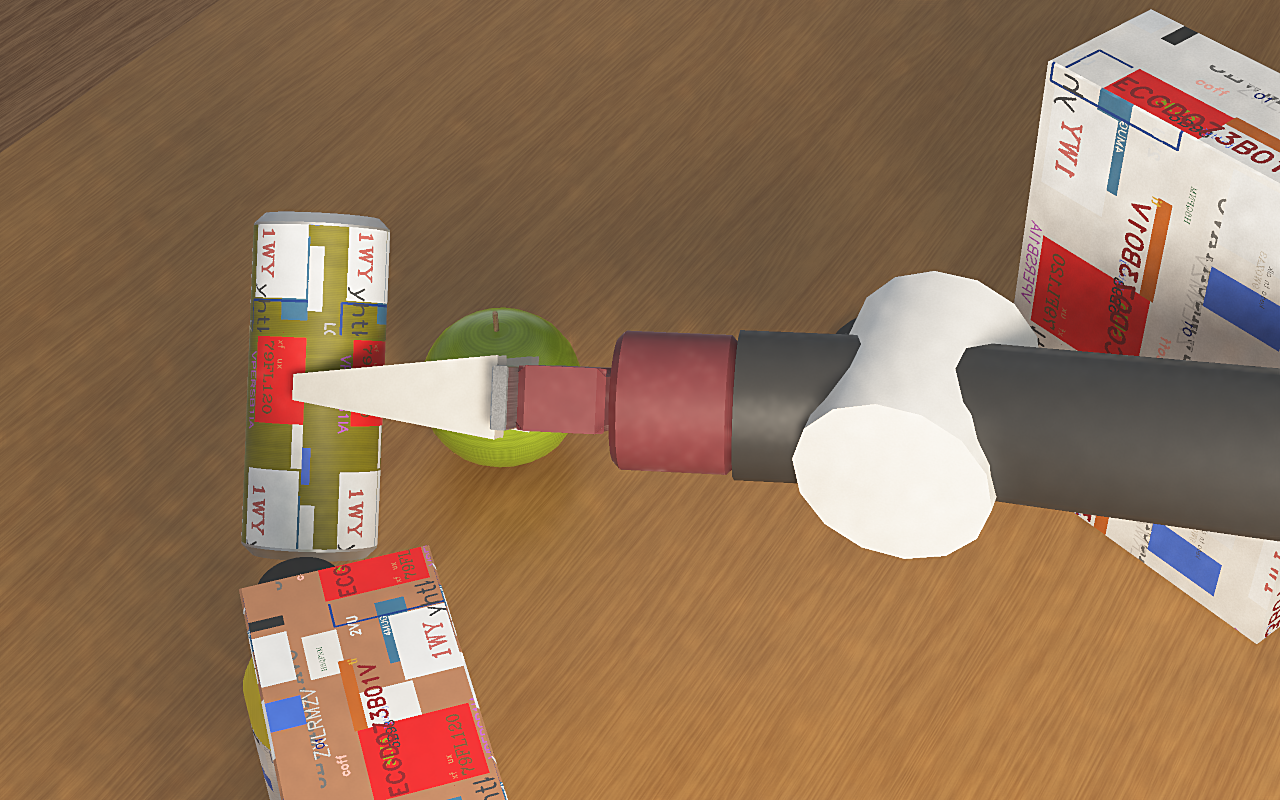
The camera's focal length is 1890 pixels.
1. Compute the depth of pixel x=343, y=520 in camera coordinates. In mm, please. No need to be exact. Reply in plain English.
The camera's distance to pixel x=343, y=520 comes out to 729 millimetres.
2. Depth reading at the can located at x=309, y=332? In mm, please. No need to be exact. Reply in plain English.
Looking through the camera, the can located at x=309, y=332 is about 722 millimetres away.
3. Can you see whether pixel x=211, y=177 or pixel x=429, y=356 is farther from the camera? Reply in plain English.
Between pixel x=211, y=177 and pixel x=429, y=356, the one lying at greater depth is pixel x=211, y=177.
4. Estimate the distance between the camera and pixel x=2, y=365. In mm, please. No need to be exact. Reply in plain English.
Looking through the camera, pixel x=2, y=365 is about 968 millimetres away.
5. Give me the depth of pixel x=246, y=482. In mm, please. No need to be exact. Reply in plain English.
The camera is separated from pixel x=246, y=482 by 737 millimetres.
